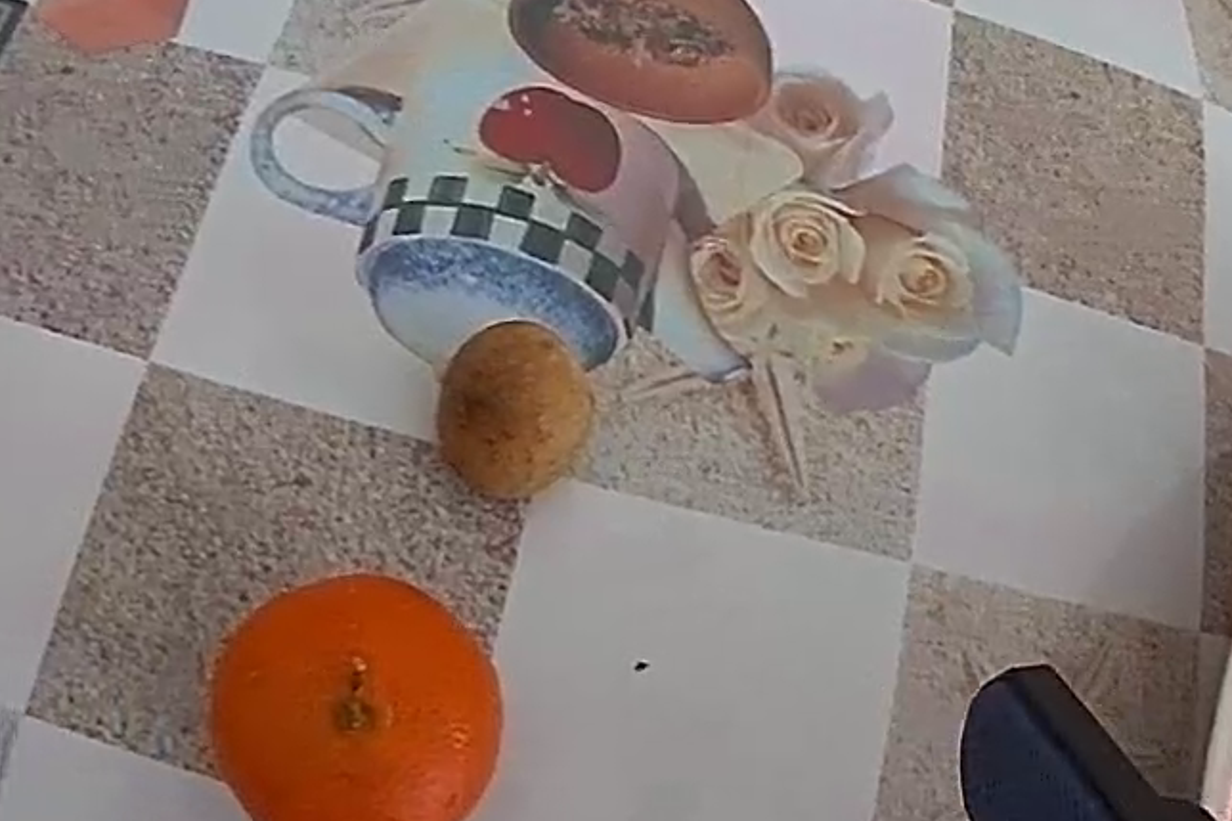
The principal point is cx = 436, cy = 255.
Give the brown longan's coordinates in the camera frame, in metres, with axes x right, y up, z backward. (0.007, -0.013, -0.172)
